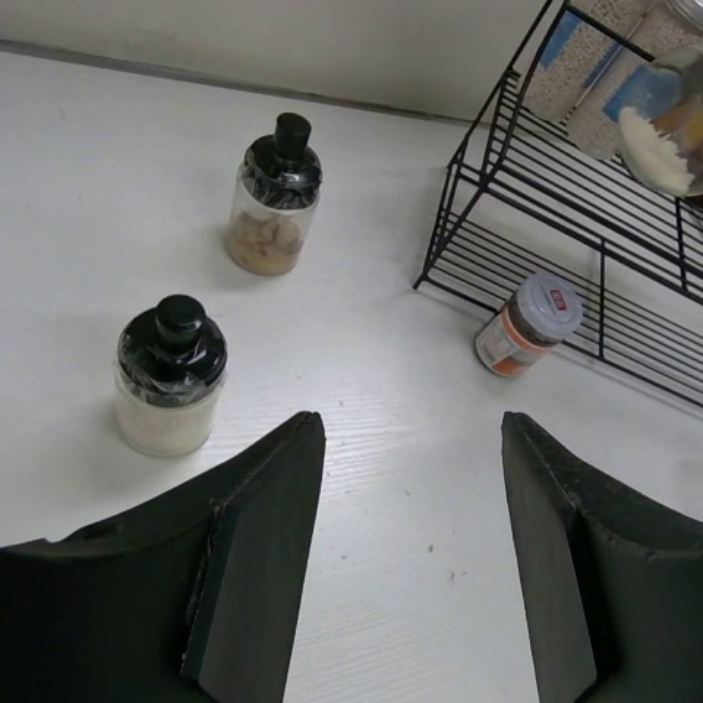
### Give the lateral move that would center the gripper on the grey-lidded jar at <529, 327>. Give it in cm. Leave out the unit. Positive means right.
8.8

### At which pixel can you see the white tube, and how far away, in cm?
not in the image

